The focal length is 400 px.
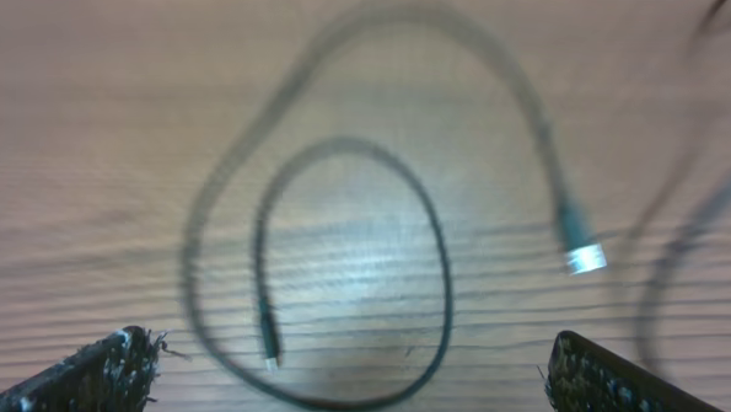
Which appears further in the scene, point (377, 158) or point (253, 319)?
point (377, 158)

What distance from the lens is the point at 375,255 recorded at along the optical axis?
24.4cm

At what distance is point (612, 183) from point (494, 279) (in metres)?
0.098

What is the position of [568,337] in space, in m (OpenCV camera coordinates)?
(0.045, 0.029, 0.089)

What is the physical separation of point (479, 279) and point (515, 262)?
2.4 cm

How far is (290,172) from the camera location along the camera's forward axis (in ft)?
0.850

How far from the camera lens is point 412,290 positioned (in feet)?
0.780

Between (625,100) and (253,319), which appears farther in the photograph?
(625,100)

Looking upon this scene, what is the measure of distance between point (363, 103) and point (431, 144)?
54 mm

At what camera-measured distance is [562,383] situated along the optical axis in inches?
3.55

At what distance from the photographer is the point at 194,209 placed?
254 millimetres

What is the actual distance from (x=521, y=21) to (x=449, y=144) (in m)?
0.110

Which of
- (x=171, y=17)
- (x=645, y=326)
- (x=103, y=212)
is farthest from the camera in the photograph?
(x=171, y=17)

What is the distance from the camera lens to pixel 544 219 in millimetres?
246

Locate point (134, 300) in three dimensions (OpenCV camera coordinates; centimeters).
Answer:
(-14.2, 5.8, 24.0)

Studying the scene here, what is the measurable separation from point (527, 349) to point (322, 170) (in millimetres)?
162

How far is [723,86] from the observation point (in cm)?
26.6

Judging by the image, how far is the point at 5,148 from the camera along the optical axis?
10.63 inches

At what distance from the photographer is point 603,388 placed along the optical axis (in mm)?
75

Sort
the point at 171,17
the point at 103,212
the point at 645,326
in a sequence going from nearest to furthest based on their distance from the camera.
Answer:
the point at 645,326, the point at 103,212, the point at 171,17

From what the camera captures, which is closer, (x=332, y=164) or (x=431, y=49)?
(x=332, y=164)

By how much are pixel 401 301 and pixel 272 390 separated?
8.9cm

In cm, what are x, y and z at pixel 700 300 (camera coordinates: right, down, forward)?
(19.4, 5.5, 23.2)
